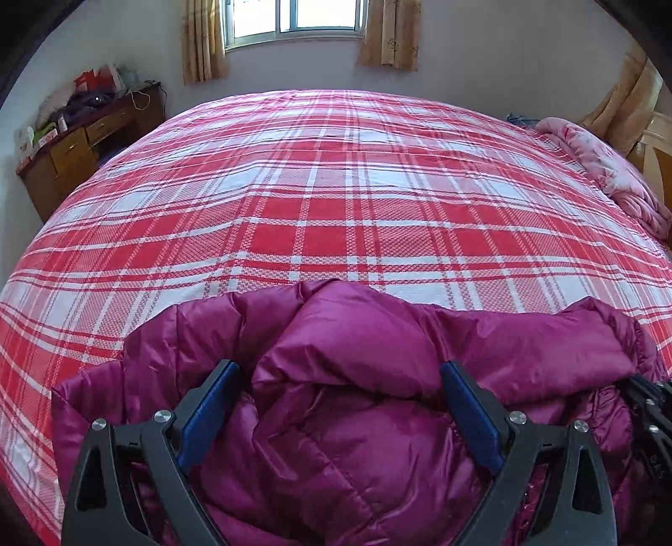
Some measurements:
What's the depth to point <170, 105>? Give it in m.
Seen from the camera, point <170, 105> lies at a depth of 1.328 m.

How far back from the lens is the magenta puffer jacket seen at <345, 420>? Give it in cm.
In camera coordinates, the magenta puffer jacket seen at <345, 420> has a depth of 8.1 cm.

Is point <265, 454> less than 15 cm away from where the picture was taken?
yes

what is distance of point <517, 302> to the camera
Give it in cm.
From the viewpoint of this photo, point <517, 302> is 15.6 cm away.

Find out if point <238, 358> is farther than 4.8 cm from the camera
yes

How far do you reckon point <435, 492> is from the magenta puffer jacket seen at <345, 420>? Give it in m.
From point <435, 492> to the magenta puffer jacket seen at <345, 420> it is 0.044 m.

